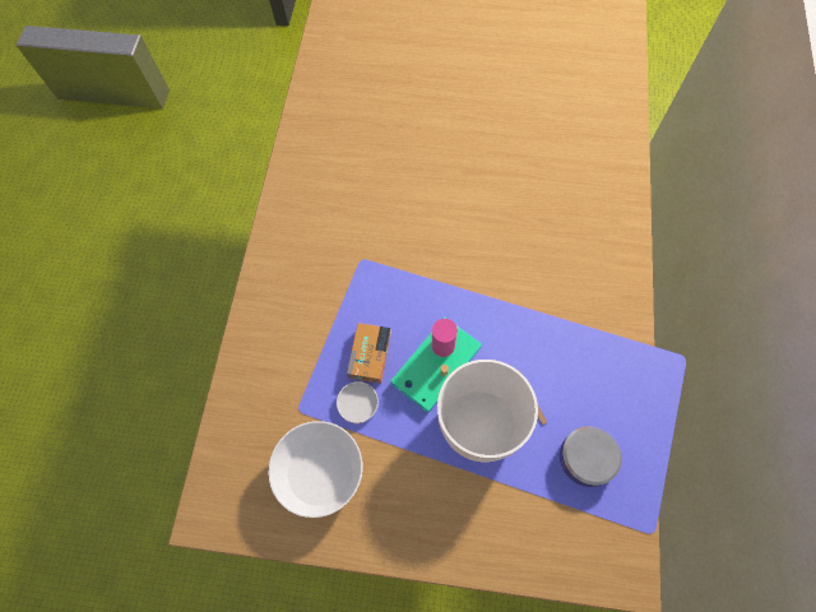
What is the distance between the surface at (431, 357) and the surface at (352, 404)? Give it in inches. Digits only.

5.7

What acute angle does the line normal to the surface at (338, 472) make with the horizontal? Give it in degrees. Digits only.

90

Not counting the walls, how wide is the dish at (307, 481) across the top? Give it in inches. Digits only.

5.2

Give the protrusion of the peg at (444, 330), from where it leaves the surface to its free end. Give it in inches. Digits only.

2.8

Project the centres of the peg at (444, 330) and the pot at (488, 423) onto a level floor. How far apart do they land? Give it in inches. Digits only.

5.3

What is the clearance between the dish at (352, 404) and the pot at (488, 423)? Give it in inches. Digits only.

4.0

